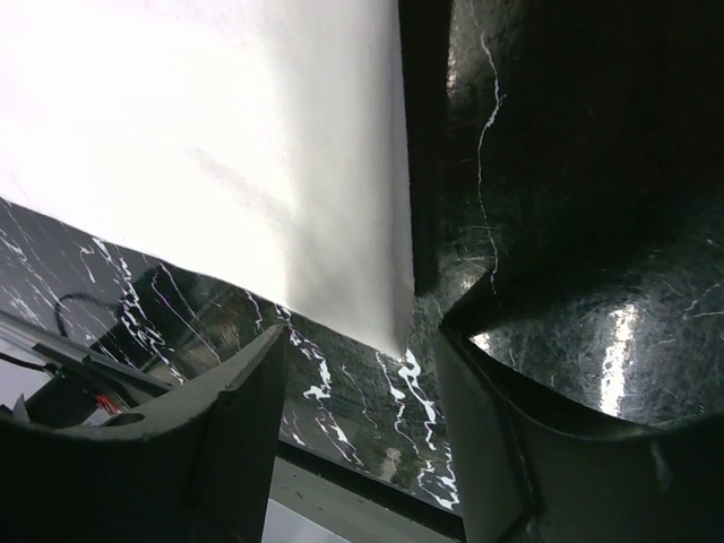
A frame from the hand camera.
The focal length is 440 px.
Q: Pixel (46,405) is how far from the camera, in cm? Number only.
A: 48.5
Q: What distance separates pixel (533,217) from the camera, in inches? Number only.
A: 4.2
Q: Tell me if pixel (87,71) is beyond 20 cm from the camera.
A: no
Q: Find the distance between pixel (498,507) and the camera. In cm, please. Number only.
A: 8.1
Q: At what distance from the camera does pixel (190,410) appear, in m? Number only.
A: 0.079
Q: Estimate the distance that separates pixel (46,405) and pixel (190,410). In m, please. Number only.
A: 0.533
